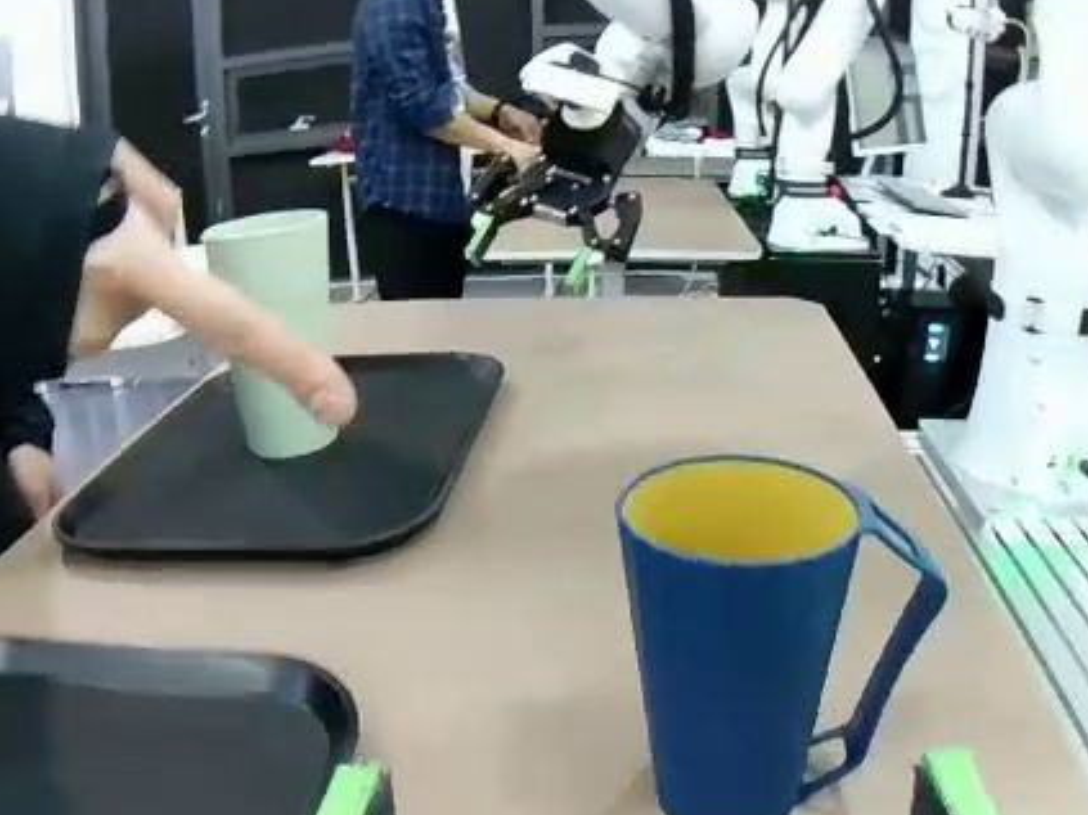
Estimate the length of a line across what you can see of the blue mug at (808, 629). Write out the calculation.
Physical size ≈ 10.1 cm
Opposite edges: (639, 654), (940, 611)
Apparent size = √((940 - 639)² + (654 - 611)²) = 304 px
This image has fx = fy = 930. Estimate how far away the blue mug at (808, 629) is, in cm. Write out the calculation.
Depth = focal length × physical size / apparent size = 930 × 10.1 / 304 = 30.9 cm
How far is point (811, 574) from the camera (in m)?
0.266
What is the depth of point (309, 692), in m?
0.377
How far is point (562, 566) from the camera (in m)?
0.484
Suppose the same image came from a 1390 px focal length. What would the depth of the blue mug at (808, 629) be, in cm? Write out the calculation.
Depth = focal length × physical size / apparent size = 1390 × 10.1 / 304 = 46.2 cm
